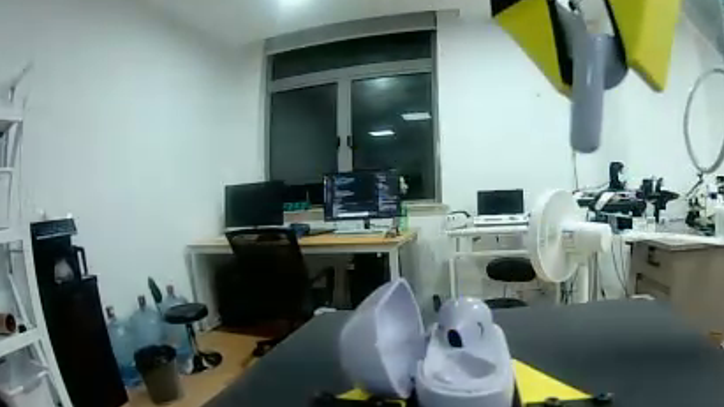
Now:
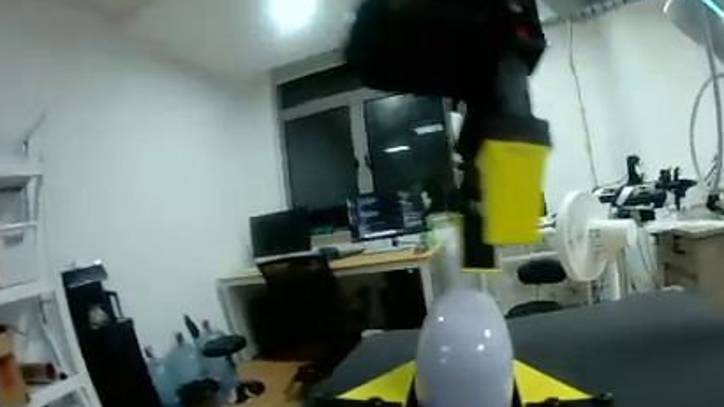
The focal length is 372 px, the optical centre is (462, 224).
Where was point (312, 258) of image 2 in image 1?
[282, 232]
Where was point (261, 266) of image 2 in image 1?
[230, 236]
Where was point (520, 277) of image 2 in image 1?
[489, 273]
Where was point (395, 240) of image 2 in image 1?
[367, 222]
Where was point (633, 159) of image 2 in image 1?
[616, 165]
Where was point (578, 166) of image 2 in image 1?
[561, 166]
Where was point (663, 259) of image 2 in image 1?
[636, 269]
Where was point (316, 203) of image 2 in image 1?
[293, 178]
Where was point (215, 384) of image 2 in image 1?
[172, 352]
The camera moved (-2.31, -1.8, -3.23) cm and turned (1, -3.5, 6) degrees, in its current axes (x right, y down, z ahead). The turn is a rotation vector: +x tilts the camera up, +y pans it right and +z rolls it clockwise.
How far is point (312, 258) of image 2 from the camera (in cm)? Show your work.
Match in image 1: (282, 232)
Lens distortion: too large to triangulate
Depth ~ 187.2 cm
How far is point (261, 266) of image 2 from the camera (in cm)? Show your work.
Match in image 1: (230, 236)
Lens distortion: too large to triangulate
Depth ~ 184.7 cm
